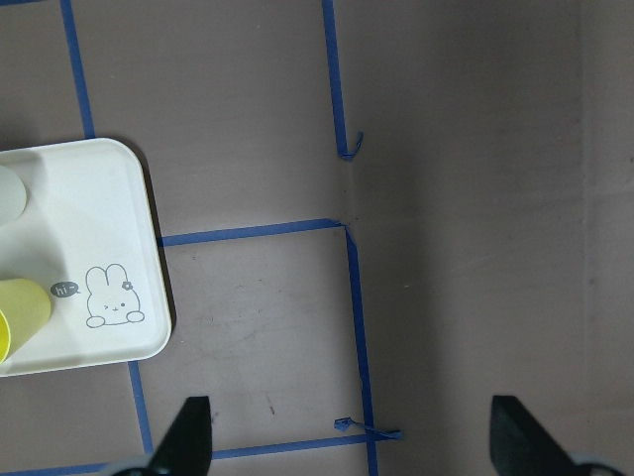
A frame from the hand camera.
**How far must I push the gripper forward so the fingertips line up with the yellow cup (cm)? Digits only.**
25.9

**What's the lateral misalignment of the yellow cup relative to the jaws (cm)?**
left: 28.6

